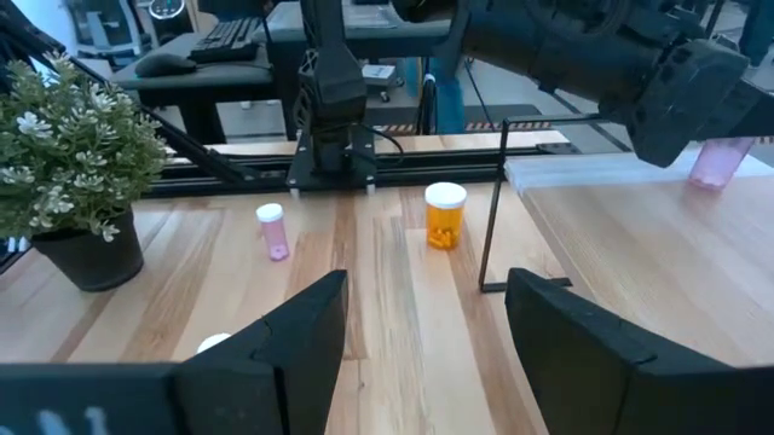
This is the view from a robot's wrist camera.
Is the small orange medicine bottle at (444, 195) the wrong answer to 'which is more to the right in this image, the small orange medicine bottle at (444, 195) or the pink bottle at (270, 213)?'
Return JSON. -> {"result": "no"}
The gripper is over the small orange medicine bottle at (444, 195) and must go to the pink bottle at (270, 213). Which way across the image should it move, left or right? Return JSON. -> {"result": "left"}
